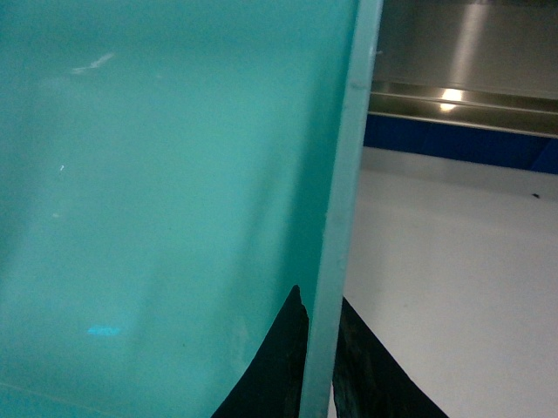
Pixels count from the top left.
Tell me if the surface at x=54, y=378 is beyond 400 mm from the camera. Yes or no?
No.
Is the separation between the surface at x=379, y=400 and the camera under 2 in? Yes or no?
No.
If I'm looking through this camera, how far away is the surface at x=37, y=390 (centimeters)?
17.4 cm.
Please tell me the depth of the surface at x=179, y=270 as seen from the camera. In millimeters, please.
175 mm.
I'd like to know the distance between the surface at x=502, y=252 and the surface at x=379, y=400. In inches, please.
12.3 in.
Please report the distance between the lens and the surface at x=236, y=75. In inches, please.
7.2 in.
